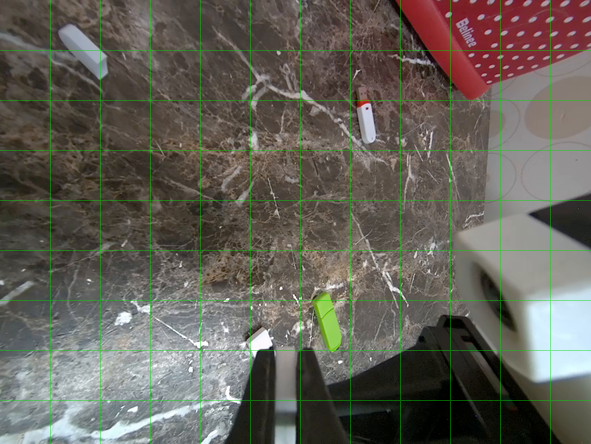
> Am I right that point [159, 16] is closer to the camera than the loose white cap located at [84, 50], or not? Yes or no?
No
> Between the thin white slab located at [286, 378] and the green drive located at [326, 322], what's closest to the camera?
The thin white slab
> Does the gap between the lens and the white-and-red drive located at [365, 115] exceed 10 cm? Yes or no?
Yes
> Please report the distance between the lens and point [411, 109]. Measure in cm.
34.3 cm
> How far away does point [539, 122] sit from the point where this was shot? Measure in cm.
51.8 cm
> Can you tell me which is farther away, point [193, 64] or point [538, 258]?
Point [193, 64]
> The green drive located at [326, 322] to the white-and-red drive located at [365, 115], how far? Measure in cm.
20.8 cm
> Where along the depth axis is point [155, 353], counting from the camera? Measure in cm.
16.3 cm
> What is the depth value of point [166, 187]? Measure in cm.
16.3 cm
